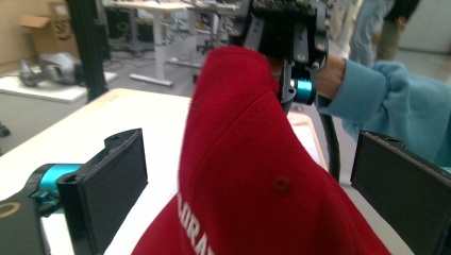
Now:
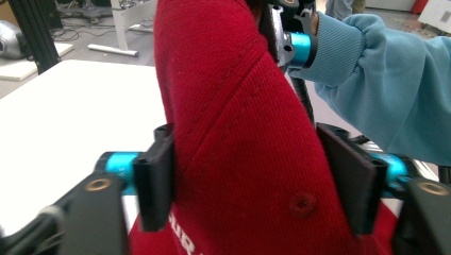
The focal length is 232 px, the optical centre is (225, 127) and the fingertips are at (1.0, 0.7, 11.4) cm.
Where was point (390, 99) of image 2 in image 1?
[416, 140]
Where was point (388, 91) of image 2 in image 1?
[413, 132]
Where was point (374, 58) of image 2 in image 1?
[398, 101]
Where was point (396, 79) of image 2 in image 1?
[421, 121]
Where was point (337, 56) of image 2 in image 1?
[363, 97]
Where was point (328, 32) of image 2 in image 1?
[354, 76]
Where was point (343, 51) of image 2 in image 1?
[368, 93]
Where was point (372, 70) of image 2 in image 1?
[396, 111]
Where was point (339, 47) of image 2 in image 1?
[365, 89]
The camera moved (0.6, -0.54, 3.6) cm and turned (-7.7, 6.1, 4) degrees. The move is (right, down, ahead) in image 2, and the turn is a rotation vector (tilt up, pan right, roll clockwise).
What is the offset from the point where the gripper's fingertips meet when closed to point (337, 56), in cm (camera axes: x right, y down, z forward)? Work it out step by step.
Match in image 1: (363, 97)
Lens distortion: small
With the camera's turn undone = (363, 97) rotated by (7.7, -6.1, -4) degrees = (331, 59)
Parallax in x = 331 − 337 = -6 px, too small to triangulate
Depth by eye ≈ 22.5 cm
Right of the camera = (x − centre x) × depth / focal length = (337 − 225) × 22.5 / 232 = 10.9 cm
Down from the camera = (y − centre y) × depth / focal length = (56 − 127) × 22.5 / 232 = -6.9 cm
From the fingertips = (right, down, depth) − fingertips = (10.9, -6.9, 22.5) − (1.0, 0.7, 11.4) = (9.9, -7.6, 11.1) cm
If I closed now, would that point be between the fingertips? no
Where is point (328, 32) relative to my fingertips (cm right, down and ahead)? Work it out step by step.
Match in image 1: (354, 76)
Lens distortion: small, but there's too little parallax to triangulate reliably
Depth by eye ≈ 21.7 cm
Right of the camera = (x − centre x) × depth / focal length = (328 − 225) × 21.7 / 232 = 9.6 cm
Down from the camera = (y − centre y) × depth / focal length = (32 − 127) × 21.7 / 232 = -8.9 cm
From the fingertips = (right, down, depth) − fingertips = (9.6, -8.9, 21.7) − (1.0, 0.7, 11.4) = (8.6, -9.6, 10.3) cm
If I closed now, would that point be between the fingertips? no
